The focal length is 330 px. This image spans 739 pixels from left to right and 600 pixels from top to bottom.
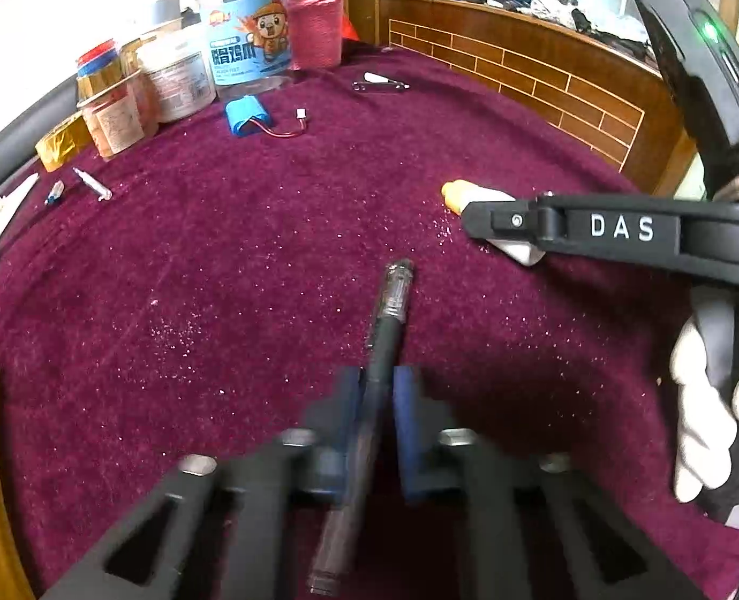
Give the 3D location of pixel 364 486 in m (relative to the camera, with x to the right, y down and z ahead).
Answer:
(-0.002, 0.063, 0.100)

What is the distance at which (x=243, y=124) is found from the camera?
9.57 inches

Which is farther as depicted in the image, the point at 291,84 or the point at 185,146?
the point at 291,84

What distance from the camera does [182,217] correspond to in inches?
7.58

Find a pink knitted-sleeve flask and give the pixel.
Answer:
(315, 29)

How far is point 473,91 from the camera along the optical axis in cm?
27.9

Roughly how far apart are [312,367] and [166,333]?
0.079 meters

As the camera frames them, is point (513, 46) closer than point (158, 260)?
No

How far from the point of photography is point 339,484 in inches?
2.73

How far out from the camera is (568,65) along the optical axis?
53.1 centimetres

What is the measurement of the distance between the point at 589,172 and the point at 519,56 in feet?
2.271

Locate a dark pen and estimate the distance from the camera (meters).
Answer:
(387, 334), 0.136 meters

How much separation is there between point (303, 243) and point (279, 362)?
0.069 metres

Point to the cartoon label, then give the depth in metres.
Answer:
(250, 51), 0.259 metres

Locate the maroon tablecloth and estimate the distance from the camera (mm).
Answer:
(232,281), 161 mm

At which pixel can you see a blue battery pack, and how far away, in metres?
(249, 112), 0.248 metres

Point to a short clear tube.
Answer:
[92, 184]

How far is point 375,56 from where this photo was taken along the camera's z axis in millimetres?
355

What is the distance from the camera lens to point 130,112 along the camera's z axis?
23.8 centimetres

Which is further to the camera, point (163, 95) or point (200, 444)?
point (163, 95)

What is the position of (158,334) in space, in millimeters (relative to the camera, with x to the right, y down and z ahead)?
(-106, 18, 142)

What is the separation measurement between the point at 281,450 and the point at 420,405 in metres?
0.041

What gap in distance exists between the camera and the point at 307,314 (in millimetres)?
149
